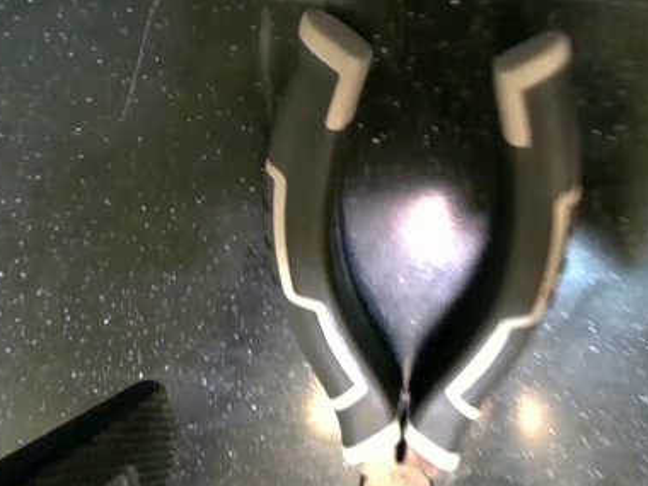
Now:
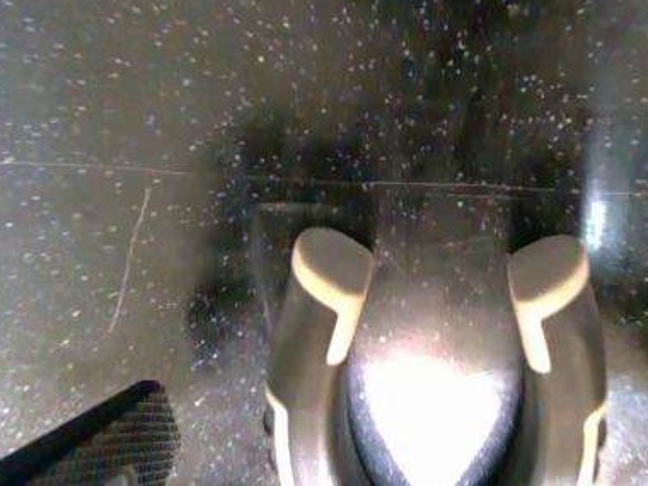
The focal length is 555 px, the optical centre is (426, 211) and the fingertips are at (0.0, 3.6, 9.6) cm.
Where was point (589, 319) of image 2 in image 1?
[565, 103]
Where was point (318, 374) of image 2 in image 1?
[316, 140]
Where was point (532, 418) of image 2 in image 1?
[509, 206]
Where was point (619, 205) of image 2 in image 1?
[600, 13]
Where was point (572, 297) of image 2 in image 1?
[554, 69]
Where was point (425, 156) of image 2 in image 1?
out of view
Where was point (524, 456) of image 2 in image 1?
[498, 251]
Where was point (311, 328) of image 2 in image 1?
[313, 88]
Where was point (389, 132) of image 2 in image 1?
out of view
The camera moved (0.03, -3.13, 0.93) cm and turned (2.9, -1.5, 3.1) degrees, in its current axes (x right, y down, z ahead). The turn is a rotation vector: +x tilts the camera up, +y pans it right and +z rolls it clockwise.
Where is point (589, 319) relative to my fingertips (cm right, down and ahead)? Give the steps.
Match in image 1: (565, 103)
Lens distortion: small
With the camera's turn undone = (565, 103) rotated by (-2.9, 1.5, -3.1) degrees = (574, 124)
Shift in y = 124 - 319 = -195 px
Pixels from centre = 124 - 211 = -87 px
Depth = (focal length * move down - pixels from centre * move ahead) / shift = (555 * (-3.13) - (-87) * 0.93) / (-195) = (-1737.15 - (-80.91)) / (-195) = -1656.24 / (-195) = 8.5 cm
Right of the camera = (x - centre x) * depth / focal length = (589 - 426) * 8.5 / 555 = 2.5 cm
Down from the camera = (y - centre y) * depth / focal length = (319 - 211) * 8.5 / 555 = 1.7 cm
Offset = (right, down, depth) - fingertips = (2.5, 1.7, 8.5) - (0.0, 3.6, 9.6) = (2.5, -1.9, -1.1) cm
Between the fingers? no
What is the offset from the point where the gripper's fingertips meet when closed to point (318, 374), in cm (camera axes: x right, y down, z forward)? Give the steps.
Match in image 1: (316, 140)
Lens distortion: small
With the camera's turn undone = (316, 140) rotated by (-2.9, 1.5, -3.1) degrees = (329, 174)
Shift in y = 174 - 374 = -200 px
Pixels from centre = 174 - 211 = -37 px
Depth = (focal length * move down - pixels from centre * move ahead) / shift = (555 * (-3.13) - (-37) * 0.93) / (-200) = (-1737.15 - (-34.41)) / (-200) = -1702.74 / (-200) = 8.5 cm
Right of the camera = (x - centre x) * depth / focal length = (318 - 426) * 8.5 / 555 = -1.7 cm
Down from the camera = (y - centre y) * depth / focal length = (374 - 211) * 8.5 / 555 = 2.5 cm
Offset = (right, down, depth) - fingertips = (-1.7, 2.5, 8.5) - (0.0, 3.6, 9.6) = (-1.7, -1.1, -1.1) cm
Between the fingers? maybe
